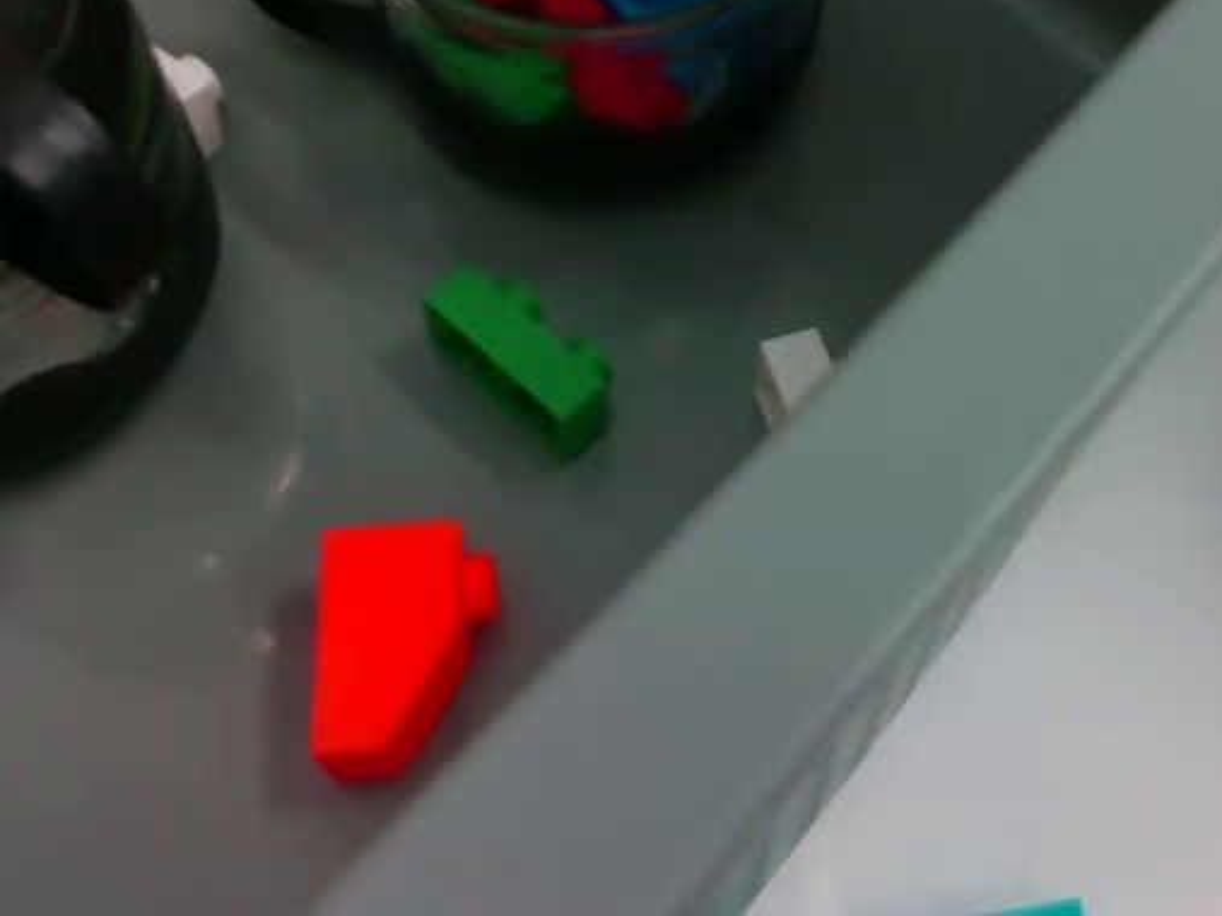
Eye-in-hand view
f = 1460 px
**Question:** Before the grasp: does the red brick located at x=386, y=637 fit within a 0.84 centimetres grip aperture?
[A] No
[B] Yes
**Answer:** A

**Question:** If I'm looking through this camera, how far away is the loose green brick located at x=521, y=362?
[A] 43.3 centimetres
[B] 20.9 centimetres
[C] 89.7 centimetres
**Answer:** B

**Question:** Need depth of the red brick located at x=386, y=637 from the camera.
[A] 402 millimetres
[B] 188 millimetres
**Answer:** B

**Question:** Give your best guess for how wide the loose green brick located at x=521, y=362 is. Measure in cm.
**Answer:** 1.3 centimetres

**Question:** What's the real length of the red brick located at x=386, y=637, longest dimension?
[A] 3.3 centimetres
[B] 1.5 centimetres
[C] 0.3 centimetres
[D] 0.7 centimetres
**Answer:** A

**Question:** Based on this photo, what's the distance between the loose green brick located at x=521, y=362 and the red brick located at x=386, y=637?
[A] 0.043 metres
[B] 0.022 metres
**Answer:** A

